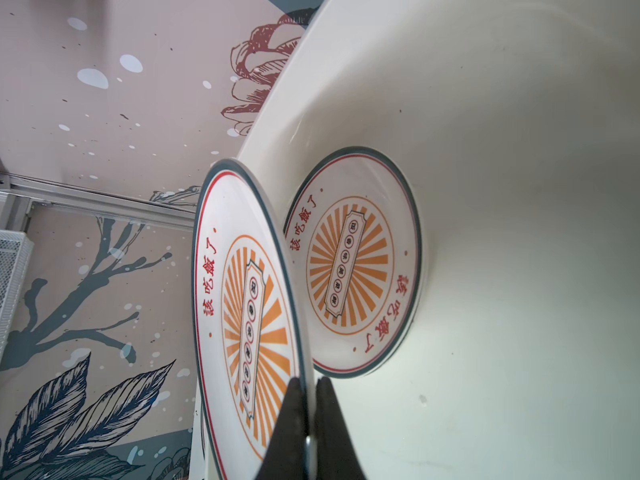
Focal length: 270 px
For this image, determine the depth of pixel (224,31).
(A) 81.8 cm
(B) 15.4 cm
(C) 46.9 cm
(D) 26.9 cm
D
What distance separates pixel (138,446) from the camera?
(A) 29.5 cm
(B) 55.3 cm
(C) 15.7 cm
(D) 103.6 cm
B
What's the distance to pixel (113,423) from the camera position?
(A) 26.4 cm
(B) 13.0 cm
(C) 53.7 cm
C
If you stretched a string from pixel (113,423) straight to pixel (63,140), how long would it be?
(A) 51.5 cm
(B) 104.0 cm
A
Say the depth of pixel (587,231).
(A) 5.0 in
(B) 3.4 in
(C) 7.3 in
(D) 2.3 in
A
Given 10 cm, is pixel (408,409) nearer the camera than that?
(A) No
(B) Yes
A
